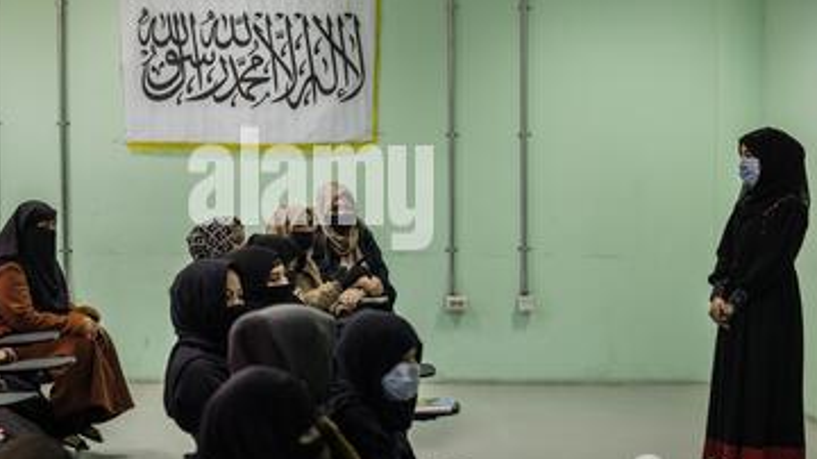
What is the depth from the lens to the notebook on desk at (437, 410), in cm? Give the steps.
Edges: (414, 410), (460, 407)
Actual size across the view ≈ 17.0 cm
Size in pixels = √((460 − 414)² + (410 − 407)²) = 46 px
Focal length ≈ 1230 px
Distance = focal length × actual size ÷ size in pixels = 1230 × 17.0 ÷ 46 = 454.6 cm
